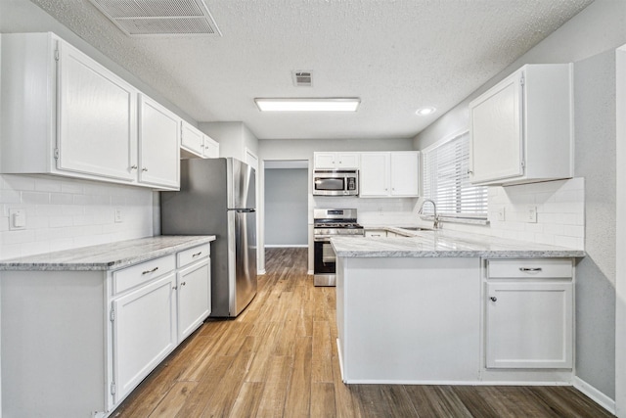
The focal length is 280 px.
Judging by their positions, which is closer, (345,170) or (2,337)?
(2,337)

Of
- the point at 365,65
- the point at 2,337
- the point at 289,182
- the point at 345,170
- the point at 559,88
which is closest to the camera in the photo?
the point at 2,337

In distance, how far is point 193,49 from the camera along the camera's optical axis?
2.09 meters

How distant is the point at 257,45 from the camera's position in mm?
2029

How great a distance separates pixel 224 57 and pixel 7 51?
1.22m

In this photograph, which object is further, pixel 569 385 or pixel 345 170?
pixel 345 170

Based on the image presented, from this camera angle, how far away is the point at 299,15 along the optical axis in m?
1.72

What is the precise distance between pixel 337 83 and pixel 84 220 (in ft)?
7.74

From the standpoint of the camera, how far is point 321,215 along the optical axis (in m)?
4.77

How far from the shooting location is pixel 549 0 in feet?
5.26

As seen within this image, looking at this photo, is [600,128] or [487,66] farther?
[487,66]

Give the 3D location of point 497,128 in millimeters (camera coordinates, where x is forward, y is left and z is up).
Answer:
(2012, -1341, 584)

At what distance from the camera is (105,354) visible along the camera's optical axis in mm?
1451

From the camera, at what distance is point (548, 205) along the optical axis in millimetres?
1935

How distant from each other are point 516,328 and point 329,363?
127 centimetres

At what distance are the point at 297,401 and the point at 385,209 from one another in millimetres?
3614

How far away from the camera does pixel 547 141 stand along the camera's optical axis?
1766mm

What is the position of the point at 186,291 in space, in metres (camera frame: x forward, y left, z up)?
(2.31, 1.06, -0.69)

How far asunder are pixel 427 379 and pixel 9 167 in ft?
8.87

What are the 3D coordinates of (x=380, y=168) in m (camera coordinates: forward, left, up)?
(4.49, -1.09, 0.65)

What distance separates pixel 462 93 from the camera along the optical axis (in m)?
2.91

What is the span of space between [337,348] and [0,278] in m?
2.14

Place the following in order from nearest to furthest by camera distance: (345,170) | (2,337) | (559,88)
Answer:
(2,337) < (559,88) < (345,170)
